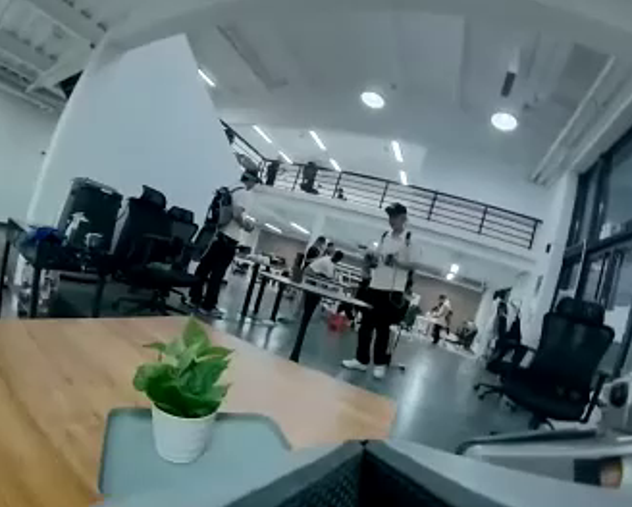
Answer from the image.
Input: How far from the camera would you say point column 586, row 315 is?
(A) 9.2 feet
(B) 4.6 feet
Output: (B)
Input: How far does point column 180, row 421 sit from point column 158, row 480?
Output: 0.3 feet
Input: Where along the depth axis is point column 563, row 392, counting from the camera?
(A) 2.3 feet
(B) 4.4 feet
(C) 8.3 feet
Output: (B)
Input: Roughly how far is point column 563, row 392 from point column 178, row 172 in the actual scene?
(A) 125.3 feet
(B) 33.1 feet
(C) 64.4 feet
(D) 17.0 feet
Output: (D)
